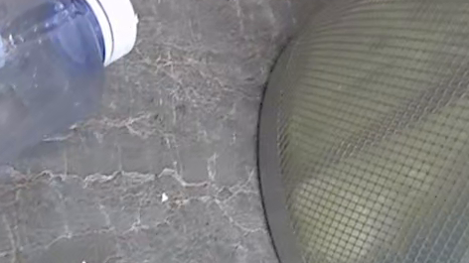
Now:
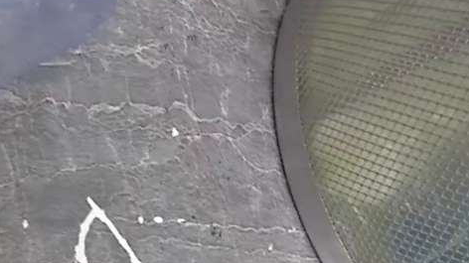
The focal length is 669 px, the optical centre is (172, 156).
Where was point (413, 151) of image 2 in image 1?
[382, 214]
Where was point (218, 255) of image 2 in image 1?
out of view
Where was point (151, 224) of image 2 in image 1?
out of view
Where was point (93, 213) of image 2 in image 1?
out of view
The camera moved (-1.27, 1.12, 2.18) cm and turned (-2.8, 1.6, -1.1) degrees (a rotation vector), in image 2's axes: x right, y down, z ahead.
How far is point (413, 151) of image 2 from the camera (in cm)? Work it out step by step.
In image 1: (382, 214)
Lens distortion: small
Without the rotation = (382, 214) rotated by (2.8, -1.6, 1.1) degrees = (360, 185)
Disparity in x = 360 - 413 = -53 px
Pixels from centre = 360 - 172 = 188 px
Depth = (focal length * move right - pixels from centre * move ahead) / disparity = (669 * (-1.27) - 188 * 2.18) / (-53) = (-849.63 - 409.84) / (-53) = -1259.47 / (-53) = 23.8 cm
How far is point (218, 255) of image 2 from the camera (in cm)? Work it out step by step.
In image 1: out of view, so can't triangulate
Estimated depth ≈ 25.8 cm
